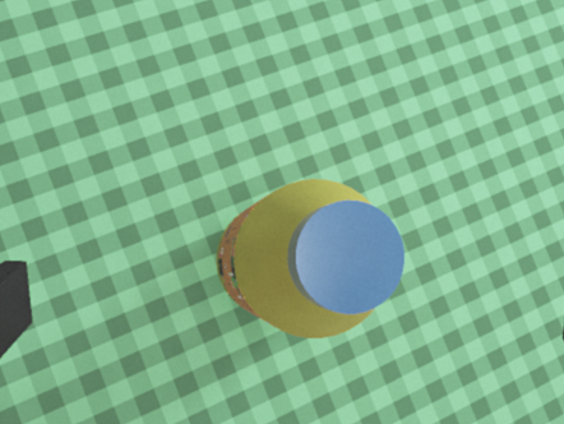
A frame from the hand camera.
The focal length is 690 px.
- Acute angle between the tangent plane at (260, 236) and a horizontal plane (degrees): 66
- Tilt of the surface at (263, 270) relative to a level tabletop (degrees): 66
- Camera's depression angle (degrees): 80
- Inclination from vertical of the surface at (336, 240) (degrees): 90
